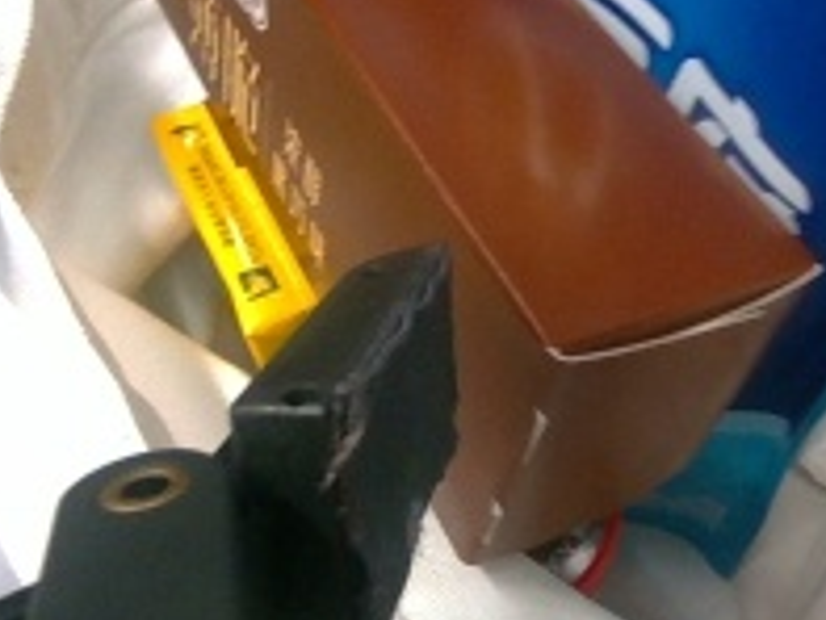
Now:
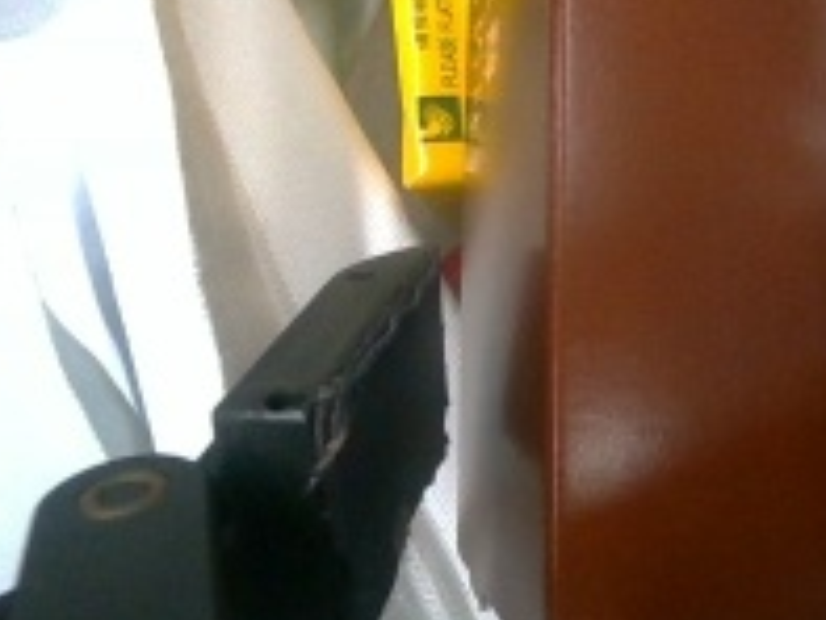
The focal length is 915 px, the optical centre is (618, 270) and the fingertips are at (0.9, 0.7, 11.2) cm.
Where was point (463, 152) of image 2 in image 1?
[285, 298]
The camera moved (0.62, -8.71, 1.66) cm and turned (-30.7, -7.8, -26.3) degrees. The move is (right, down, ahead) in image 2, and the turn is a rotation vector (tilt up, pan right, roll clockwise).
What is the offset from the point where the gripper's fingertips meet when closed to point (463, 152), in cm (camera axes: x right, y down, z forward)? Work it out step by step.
Same point in image 1: (285, 298)
Lens distortion: small
With the camera's turn undone = (285, 298) rotated by (30.7, 7.8, 26.3) degrees = (520, -363)
Parallax in y = -363 - 152 = -515 px
Pixels from centre = -363 - 270 = -633 px
Depth = (focal length · move down - pixels from centre · move ahead) / parallax = (915 · (-8.71) - (-633) · 1.66) / (-515) = (-7969.65 - (-1050.78)) / (-515) = -6918.87 / (-515) = 13.4 cm
Right of the camera = (x - centre x) · depth / focal length = (463 - 618) · 13.4 / 915 = -2.3 cm
Down from the camera = (y - centre y) · depth / focal length = (152 - 270) · 13.4 / 915 = -1.7 cm
Offset = (right, down, depth) - fingertips = (-2.3, -1.7, 13.4) - (0.9, 0.7, 11.2) = (-3.2, -2.4, 2.2) cm
Between the fingers? no
